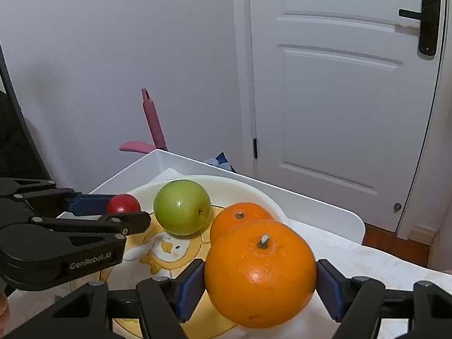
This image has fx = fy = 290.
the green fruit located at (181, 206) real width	5.4 centimetres
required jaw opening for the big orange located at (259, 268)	5.1 centimetres
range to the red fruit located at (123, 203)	22.4 centimetres
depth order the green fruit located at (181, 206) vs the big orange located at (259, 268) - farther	The green fruit
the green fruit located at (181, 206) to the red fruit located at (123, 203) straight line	5.4 centimetres
